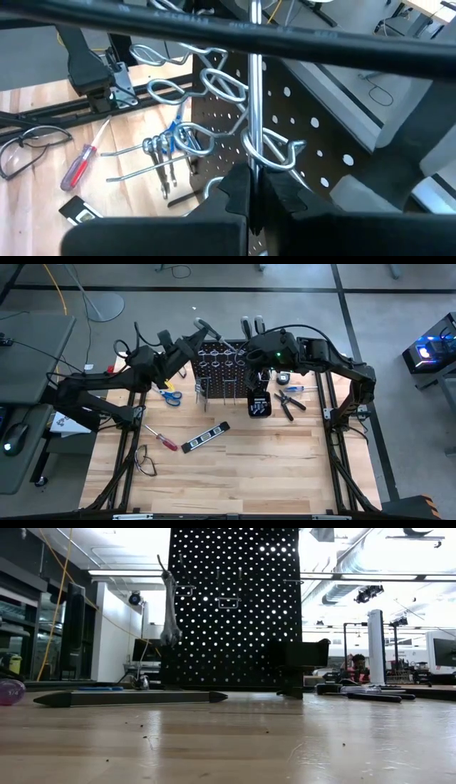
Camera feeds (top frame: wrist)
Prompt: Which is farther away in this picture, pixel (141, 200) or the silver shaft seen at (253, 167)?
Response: pixel (141, 200)

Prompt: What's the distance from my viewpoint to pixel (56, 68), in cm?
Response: 169.7 cm

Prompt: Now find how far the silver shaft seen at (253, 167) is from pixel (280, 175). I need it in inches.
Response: 0.5 in

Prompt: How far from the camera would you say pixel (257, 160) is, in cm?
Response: 9.5 cm

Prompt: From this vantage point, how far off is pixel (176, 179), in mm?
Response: 527 mm

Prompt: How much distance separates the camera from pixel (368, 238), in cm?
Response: 3.5 cm

